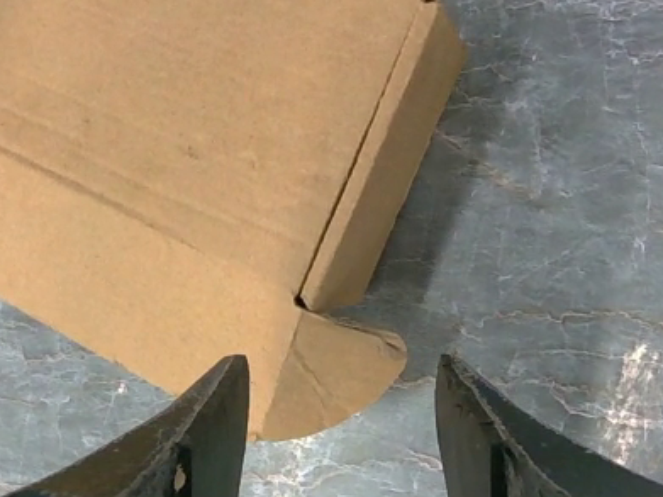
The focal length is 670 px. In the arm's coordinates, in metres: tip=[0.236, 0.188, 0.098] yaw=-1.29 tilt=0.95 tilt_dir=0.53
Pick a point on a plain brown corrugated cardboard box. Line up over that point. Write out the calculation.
Plain brown corrugated cardboard box: pixel (158, 117)
Where the gripper would land: (400, 356)
Gap right in the picture: about -0.068 m
Gap up in the picture: about 0.073 m
Picture right, in the arm's axes = (cos(yaw), sin(yaw)) = (cos(-1.29), sin(-1.29)) = (0.277, -0.961)
Picture up, in the arm's axes = (-sin(yaw), cos(yaw)) = (0.961, 0.277)
Move = gap right * picture right + gap up * picture up = -0.068 * (0.277, -0.961) + 0.073 * (0.961, 0.277) = (0.051, 0.086) m
Target = tip + move = (0.236, 0.188) + (0.051, 0.086) = (0.287, 0.274) m
Distance to move = sqrt(0.051^2 + 0.086^2) = 0.100 m
Lined up before the move (within 0.02 m)? 0.100 >= 0.02, so no
